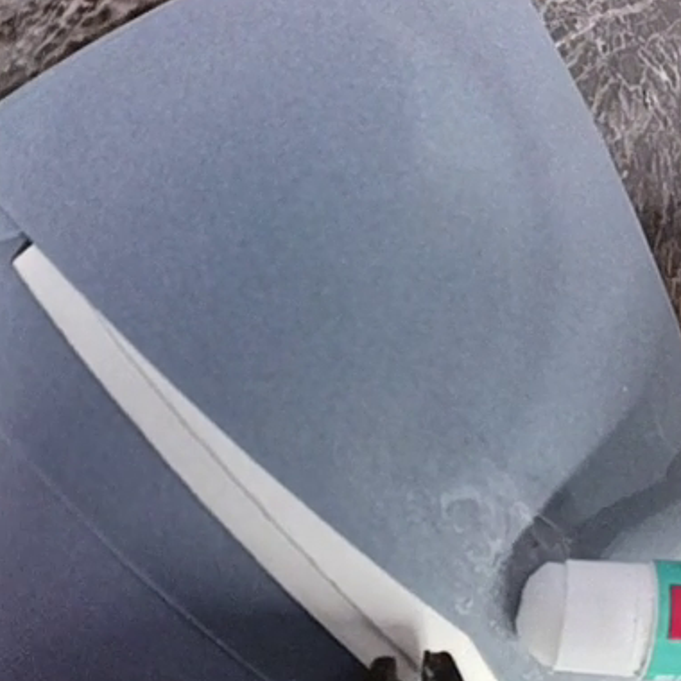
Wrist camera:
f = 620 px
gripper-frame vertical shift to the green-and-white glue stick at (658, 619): up 0.011 m
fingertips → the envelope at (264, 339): 0.061 m
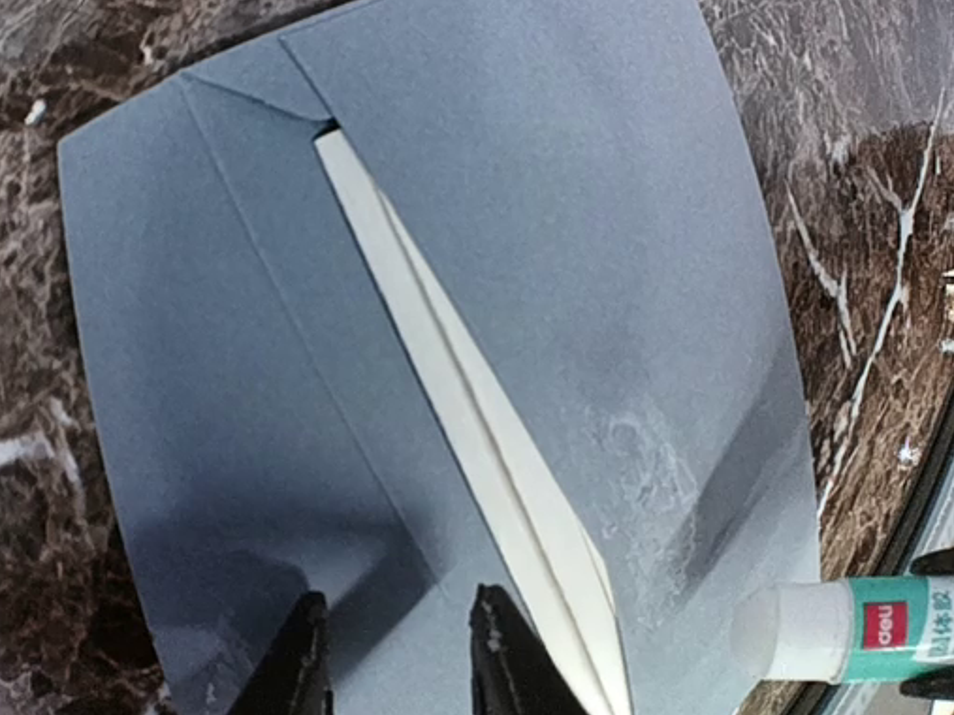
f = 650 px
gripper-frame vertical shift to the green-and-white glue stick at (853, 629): down 0.010 m
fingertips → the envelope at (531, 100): 0.088 m
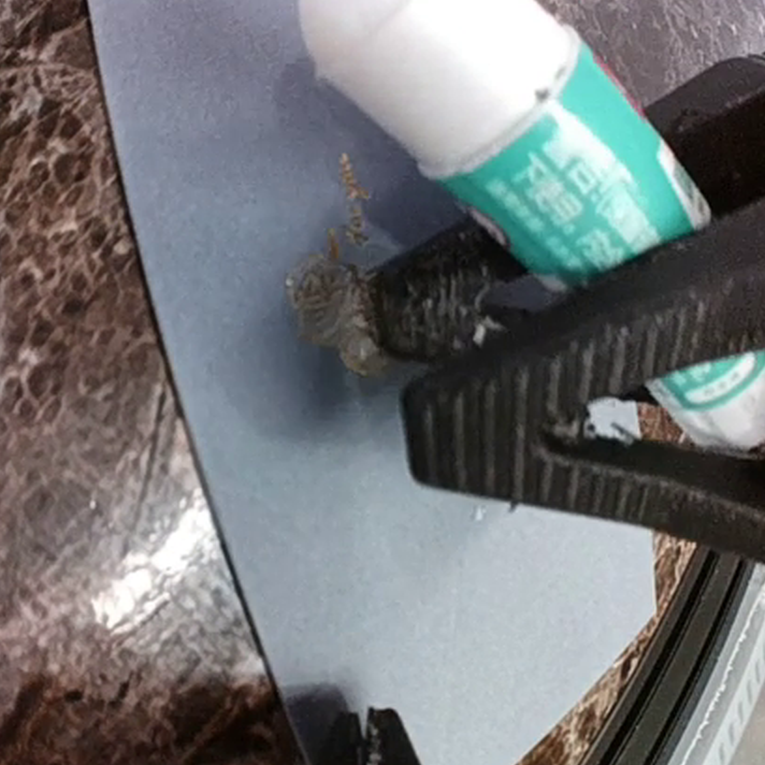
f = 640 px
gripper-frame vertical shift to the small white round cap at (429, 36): up 0.095 m
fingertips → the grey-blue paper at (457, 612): 0.029 m
